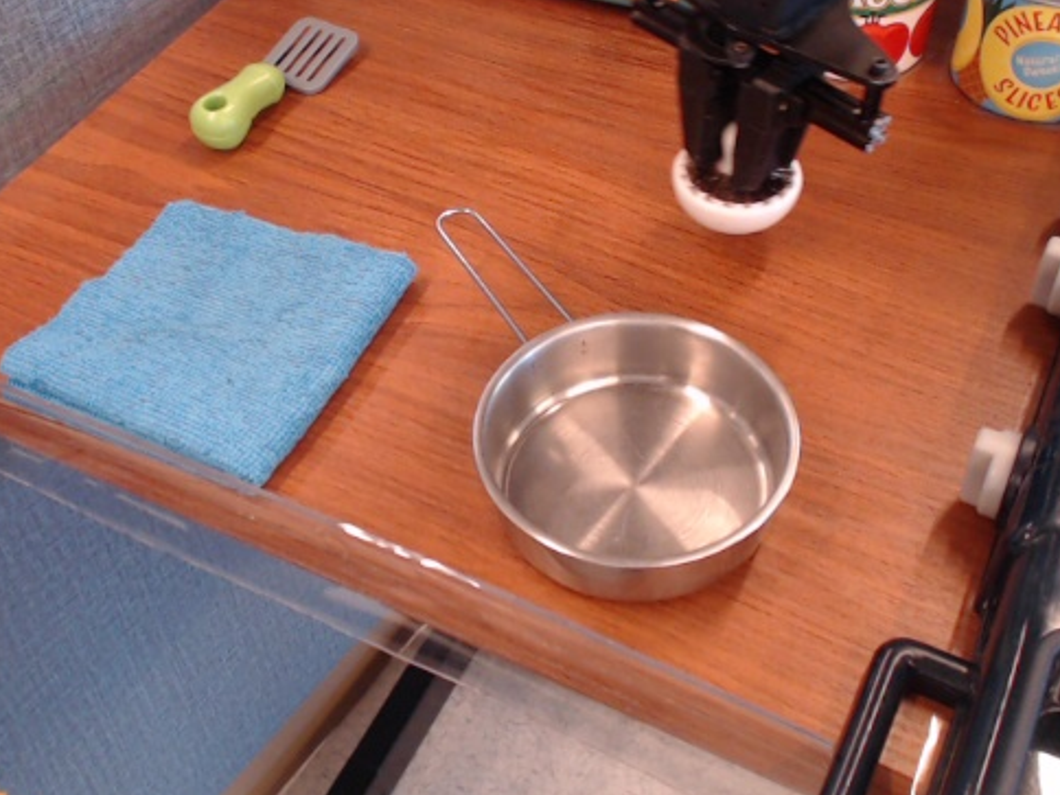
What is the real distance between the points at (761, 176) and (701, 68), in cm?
4.2
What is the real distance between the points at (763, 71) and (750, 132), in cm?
2.0
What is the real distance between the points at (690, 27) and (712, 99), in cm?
2.6
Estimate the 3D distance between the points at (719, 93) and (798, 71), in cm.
4.3
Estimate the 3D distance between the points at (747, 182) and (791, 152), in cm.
2.2
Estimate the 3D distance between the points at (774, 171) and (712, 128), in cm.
2.6
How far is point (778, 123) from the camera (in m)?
0.43
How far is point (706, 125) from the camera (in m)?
0.46
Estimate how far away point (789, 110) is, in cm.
43.0
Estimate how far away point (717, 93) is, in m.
0.45
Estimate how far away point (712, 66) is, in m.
0.44
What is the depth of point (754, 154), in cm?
44.4
